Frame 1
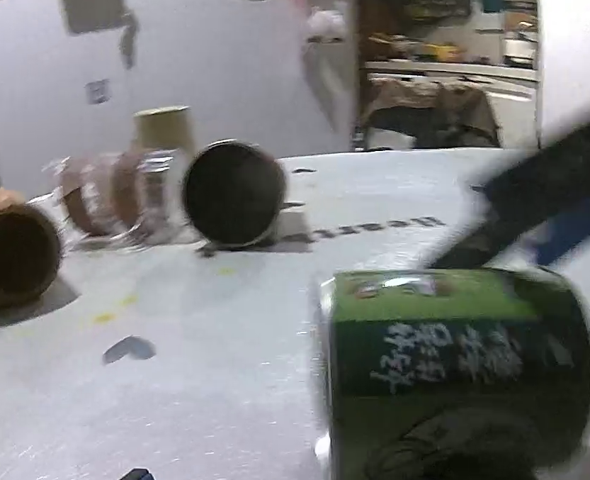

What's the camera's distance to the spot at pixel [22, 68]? 44.8 inches.
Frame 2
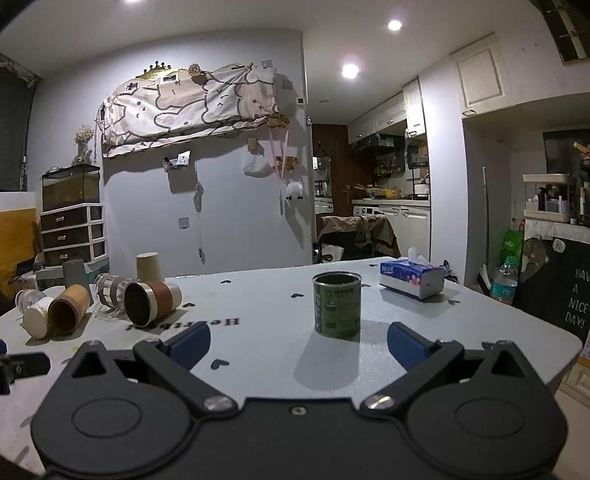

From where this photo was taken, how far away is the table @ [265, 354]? 14.2 inches.
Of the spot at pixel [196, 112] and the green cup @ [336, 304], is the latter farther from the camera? No.
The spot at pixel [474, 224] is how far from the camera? 63.7 inches.
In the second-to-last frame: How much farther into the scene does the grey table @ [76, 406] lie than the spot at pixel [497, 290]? 3.0 inches.
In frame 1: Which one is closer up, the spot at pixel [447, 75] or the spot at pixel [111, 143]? The spot at pixel [111, 143].
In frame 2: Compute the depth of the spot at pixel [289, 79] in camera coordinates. 50.8 inches.
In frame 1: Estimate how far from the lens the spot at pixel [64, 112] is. 47.6 inches.
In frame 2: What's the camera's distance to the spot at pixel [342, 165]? 141.2 inches.
